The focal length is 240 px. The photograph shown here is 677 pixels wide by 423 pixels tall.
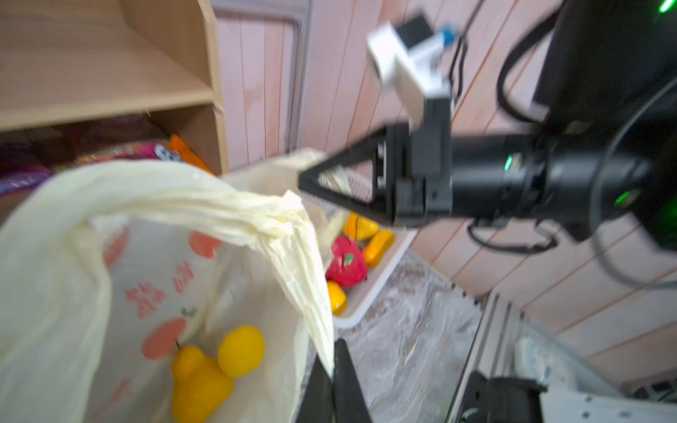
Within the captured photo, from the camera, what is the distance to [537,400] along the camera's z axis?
11.24 inches

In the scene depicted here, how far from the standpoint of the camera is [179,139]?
0.399 meters

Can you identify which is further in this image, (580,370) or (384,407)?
(580,370)

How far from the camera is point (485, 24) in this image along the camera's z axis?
424 mm

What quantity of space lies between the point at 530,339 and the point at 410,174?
55.9 cm

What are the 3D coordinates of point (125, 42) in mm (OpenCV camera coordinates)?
(-274, -220, 316)

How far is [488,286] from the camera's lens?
23.69 inches

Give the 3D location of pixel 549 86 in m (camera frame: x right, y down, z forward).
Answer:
(0.119, -0.068, 0.129)

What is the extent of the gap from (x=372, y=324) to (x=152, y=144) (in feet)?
1.581

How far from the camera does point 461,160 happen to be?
14.5 cm

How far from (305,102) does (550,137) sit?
712 millimetres

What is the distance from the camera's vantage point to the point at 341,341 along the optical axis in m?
0.092

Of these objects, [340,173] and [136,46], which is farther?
[136,46]

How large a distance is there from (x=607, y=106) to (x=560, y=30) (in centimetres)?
4.4

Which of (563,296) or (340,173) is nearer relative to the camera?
(340,173)

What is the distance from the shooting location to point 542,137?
0.141 m

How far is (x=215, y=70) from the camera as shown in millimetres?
265
